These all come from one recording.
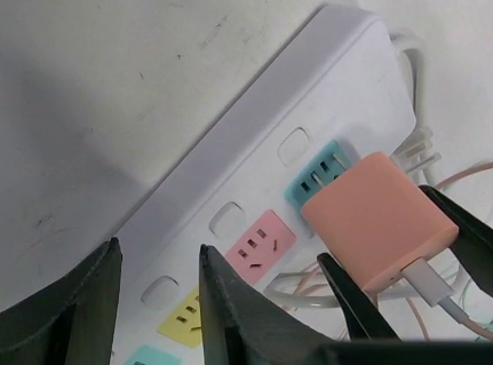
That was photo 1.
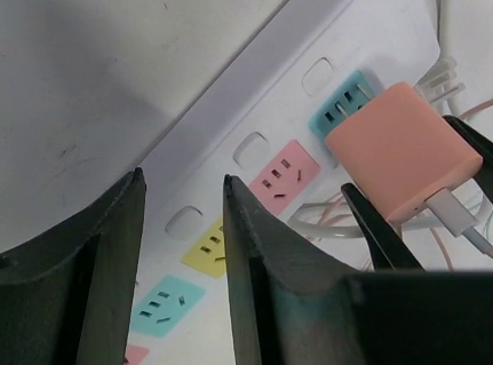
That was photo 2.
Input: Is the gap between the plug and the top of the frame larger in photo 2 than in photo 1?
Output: no
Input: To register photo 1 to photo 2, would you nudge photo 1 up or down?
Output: up
